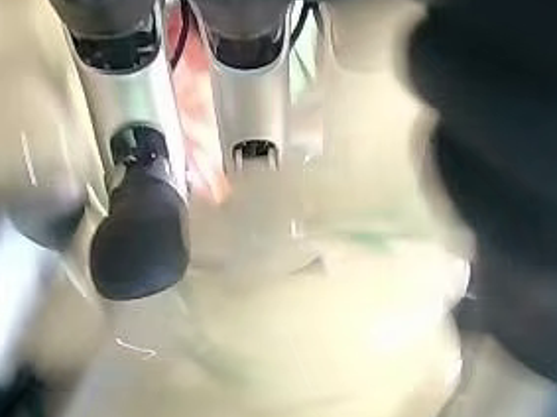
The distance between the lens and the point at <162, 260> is 124 mm.
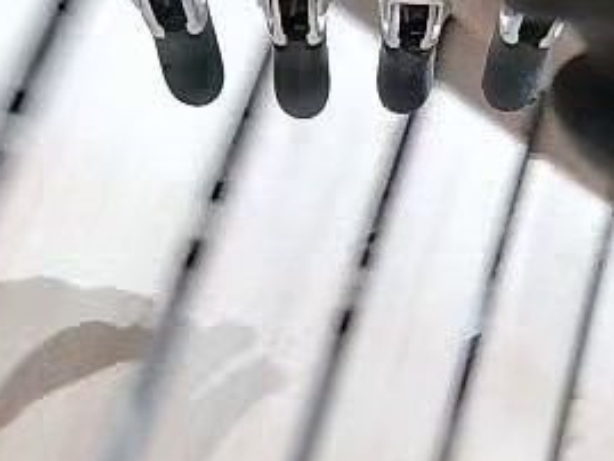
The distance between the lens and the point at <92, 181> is 273 mm.
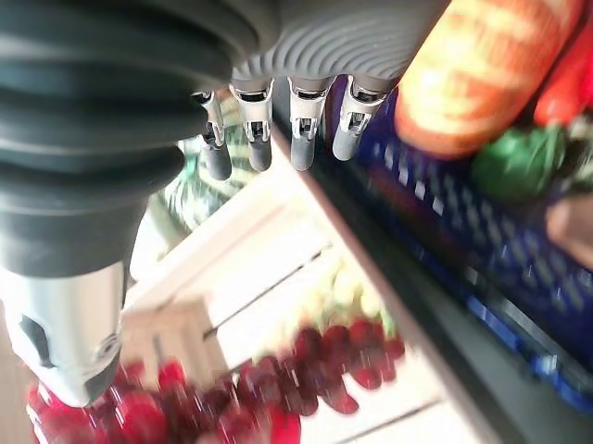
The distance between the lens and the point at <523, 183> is 340 mm.
